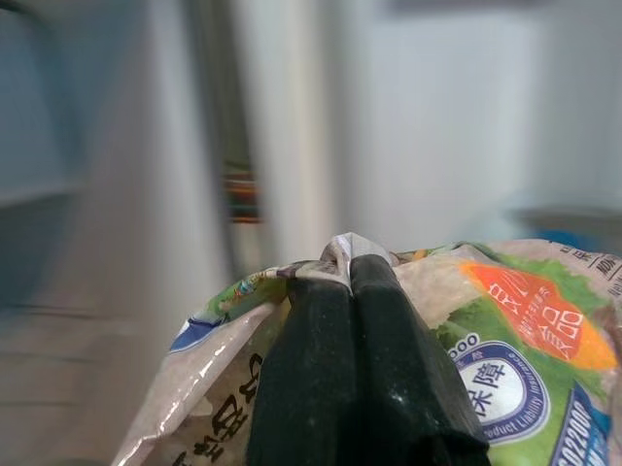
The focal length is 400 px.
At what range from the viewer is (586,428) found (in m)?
0.073

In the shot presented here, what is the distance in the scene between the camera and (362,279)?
81 millimetres

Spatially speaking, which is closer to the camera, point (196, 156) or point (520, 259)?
point (520, 259)

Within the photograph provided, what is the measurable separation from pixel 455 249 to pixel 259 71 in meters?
0.136

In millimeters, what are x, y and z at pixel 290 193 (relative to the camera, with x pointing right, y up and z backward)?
(-14, 22, -218)

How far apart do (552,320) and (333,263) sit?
0.174ft

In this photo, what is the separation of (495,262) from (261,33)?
0.154m

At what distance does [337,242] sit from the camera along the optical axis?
0.097 m

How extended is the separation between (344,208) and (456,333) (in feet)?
0.492

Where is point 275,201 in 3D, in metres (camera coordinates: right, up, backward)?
(-0.022, 0.018, -0.220)

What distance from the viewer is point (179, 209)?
9.12 inches

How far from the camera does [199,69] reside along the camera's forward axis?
0.209 metres

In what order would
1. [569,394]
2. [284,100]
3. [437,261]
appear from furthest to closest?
1. [284,100]
2. [437,261]
3. [569,394]

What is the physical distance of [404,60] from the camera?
0.217m

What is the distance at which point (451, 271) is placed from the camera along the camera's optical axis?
100mm

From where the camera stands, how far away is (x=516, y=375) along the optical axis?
0.079m

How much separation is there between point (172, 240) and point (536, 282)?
202 millimetres

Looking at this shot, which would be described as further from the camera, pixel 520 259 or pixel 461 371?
pixel 520 259

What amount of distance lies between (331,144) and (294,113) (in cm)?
2.7

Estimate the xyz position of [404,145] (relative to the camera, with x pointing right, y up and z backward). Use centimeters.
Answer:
(5.3, 5.2, -23.1)

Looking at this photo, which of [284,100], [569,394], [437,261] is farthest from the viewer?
[284,100]

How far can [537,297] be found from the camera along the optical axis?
9.3 centimetres

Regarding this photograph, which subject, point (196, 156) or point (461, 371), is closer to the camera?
point (461, 371)
